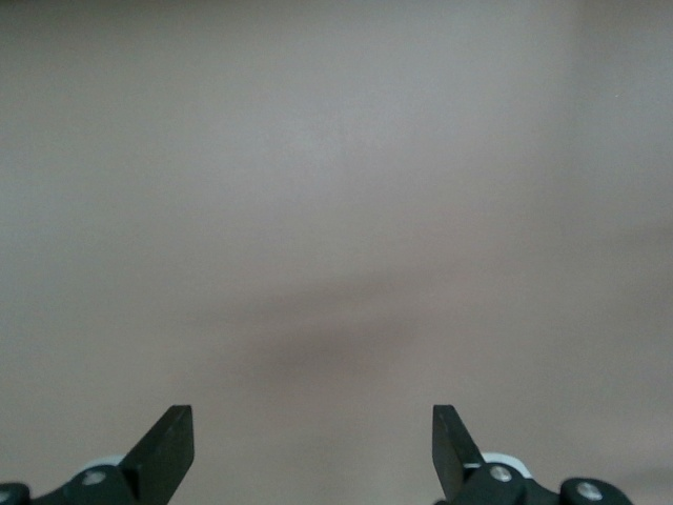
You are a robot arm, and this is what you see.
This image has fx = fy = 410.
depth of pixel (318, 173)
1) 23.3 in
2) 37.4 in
1
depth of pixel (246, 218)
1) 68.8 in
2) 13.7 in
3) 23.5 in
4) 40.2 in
3
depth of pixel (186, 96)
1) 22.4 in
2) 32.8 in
1
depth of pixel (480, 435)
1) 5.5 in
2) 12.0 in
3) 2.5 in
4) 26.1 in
4
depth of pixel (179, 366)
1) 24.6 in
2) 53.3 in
1
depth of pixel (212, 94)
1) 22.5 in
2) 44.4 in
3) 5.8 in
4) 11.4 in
1
